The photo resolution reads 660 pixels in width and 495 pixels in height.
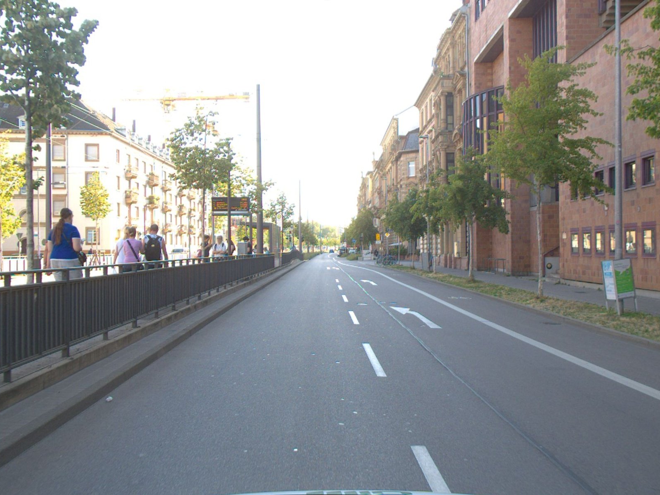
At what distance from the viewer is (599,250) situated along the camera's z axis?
23.6m

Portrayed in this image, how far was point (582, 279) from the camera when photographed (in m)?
25.1

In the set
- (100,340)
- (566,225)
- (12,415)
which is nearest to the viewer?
(12,415)

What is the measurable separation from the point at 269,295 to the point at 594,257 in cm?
1167

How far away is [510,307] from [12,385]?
1539 cm

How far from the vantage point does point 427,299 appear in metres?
21.8

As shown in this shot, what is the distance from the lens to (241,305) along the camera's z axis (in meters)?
17.9

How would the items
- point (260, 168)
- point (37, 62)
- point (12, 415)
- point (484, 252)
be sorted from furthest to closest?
point (484, 252), point (260, 168), point (37, 62), point (12, 415)

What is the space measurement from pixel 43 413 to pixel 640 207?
1897 cm

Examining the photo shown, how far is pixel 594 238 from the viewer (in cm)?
2389

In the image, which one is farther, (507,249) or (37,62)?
(507,249)

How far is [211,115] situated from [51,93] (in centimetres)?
1241

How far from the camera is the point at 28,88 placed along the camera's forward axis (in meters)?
8.32

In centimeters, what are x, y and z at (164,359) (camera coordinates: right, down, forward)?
(-228, 147, 915)

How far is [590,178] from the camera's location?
20.2 meters

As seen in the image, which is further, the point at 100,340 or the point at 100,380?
the point at 100,340

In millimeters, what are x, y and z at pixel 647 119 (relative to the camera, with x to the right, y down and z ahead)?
(4980, -1906, 10469)

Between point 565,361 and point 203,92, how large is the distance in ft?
46.9

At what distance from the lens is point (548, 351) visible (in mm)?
10809

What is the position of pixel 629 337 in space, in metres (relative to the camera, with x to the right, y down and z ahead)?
(5.59, 1.60, 12.48)

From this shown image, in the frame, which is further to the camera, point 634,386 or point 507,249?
point 507,249

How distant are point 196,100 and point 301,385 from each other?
14.3 m

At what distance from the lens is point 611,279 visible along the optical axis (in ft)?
52.0
